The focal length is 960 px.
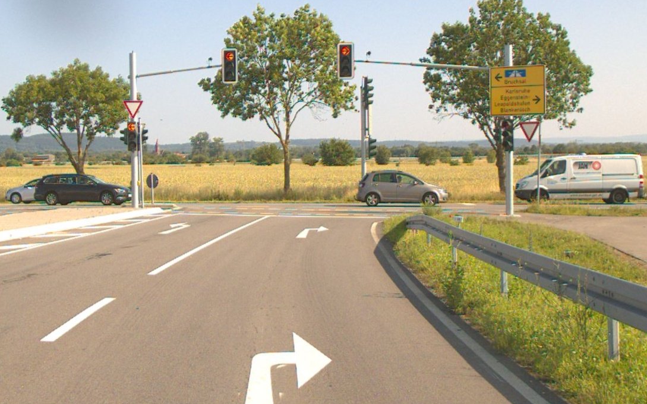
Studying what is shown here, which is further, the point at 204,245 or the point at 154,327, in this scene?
the point at 204,245

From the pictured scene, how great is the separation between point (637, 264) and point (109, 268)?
1357cm

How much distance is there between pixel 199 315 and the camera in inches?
405

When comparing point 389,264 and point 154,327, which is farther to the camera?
point 389,264

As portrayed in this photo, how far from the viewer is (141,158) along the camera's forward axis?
1405 inches

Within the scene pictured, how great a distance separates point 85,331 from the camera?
911 cm

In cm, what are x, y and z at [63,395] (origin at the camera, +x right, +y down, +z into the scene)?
(-178, 127, 649)

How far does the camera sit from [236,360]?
786 centimetres

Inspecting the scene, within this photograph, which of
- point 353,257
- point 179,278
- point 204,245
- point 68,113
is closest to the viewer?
point 179,278

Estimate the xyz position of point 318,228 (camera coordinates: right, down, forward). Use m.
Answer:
(-0.15, 0.71, 27.46)

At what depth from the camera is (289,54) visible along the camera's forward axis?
60559 millimetres

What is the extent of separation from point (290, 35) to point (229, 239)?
1630 inches

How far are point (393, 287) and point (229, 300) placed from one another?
9.40 feet

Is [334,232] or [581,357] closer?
[581,357]

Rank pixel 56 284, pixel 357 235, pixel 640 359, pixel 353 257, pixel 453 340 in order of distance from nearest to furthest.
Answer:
pixel 640 359 → pixel 453 340 → pixel 56 284 → pixel 353 257 → pixel 357 235

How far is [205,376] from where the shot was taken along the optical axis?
719 centimetres

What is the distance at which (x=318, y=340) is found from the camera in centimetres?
899

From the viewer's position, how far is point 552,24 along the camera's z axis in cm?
6176

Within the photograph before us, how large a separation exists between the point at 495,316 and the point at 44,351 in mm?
4580

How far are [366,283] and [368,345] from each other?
5237 millimetres

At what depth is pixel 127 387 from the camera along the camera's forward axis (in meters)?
6.74

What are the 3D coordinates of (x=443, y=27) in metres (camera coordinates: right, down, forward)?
(7.72, -10.76, 62.63)

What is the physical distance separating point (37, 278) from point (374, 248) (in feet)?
30.0
